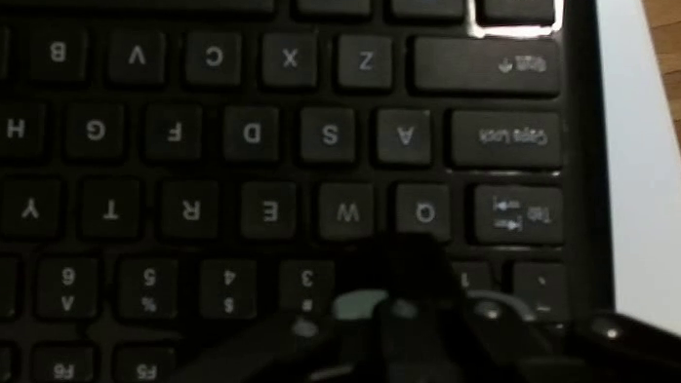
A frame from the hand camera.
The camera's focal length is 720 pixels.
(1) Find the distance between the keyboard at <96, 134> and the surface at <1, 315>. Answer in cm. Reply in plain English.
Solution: roughly 4.8 centimetres
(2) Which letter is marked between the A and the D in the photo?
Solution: The letter S
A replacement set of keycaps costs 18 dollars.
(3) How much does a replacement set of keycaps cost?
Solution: A replacement set of keycaps costs 18 dollars.
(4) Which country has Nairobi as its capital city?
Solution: Kenya
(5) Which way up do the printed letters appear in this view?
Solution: Upside down
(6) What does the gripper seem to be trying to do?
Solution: Press a key on a keyboard
